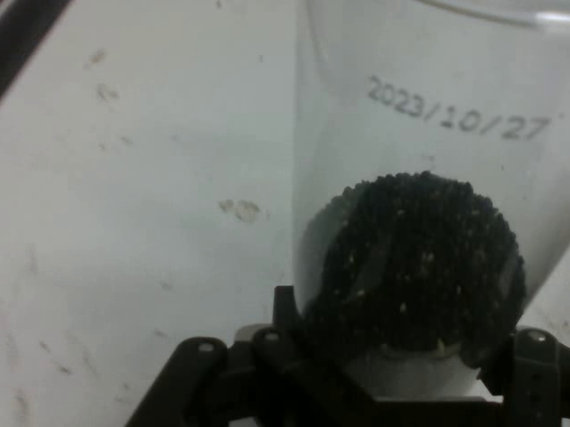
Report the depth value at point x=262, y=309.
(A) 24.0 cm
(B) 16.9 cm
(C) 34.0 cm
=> (A)
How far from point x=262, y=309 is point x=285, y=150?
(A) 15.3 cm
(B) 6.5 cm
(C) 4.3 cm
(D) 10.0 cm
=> (D)
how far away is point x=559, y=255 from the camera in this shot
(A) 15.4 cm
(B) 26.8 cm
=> (B)
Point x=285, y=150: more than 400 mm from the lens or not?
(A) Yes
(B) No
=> (B)
